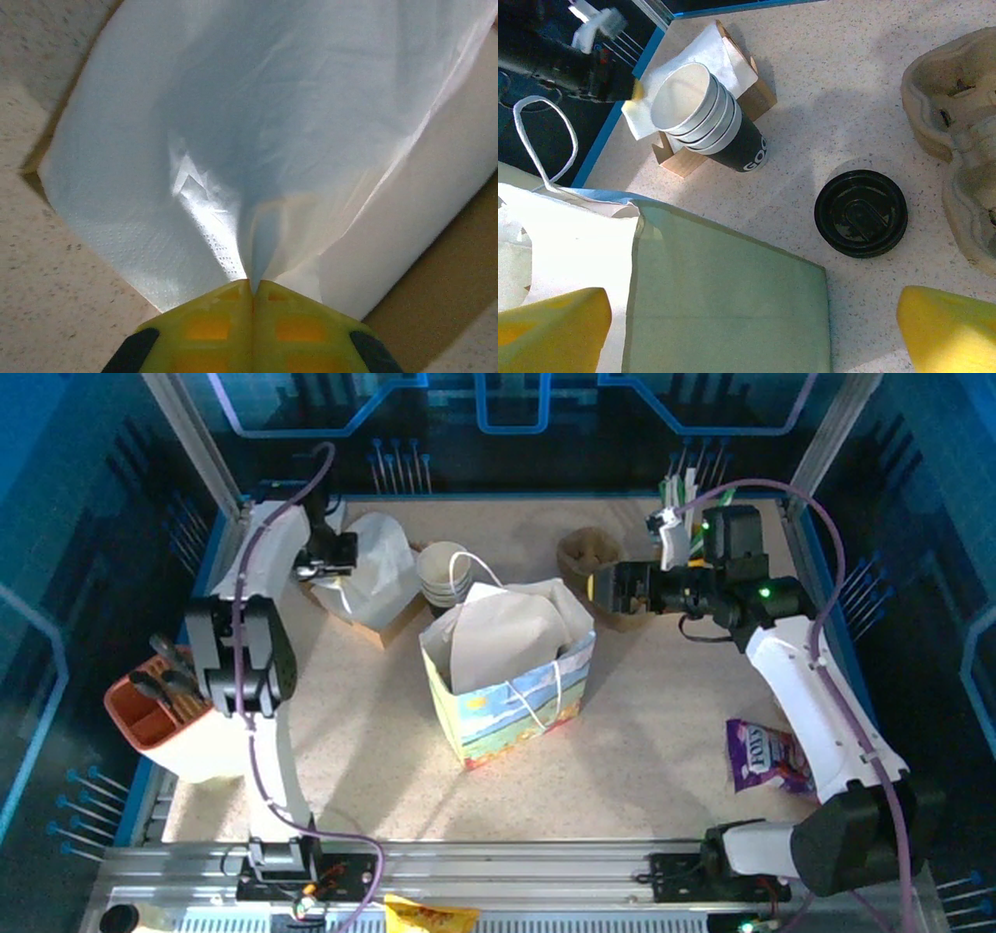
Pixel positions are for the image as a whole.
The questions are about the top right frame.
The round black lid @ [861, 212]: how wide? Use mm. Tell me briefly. Looks like 90 millimeters.
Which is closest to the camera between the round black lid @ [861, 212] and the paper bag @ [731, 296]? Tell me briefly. The paper bag, it seems.
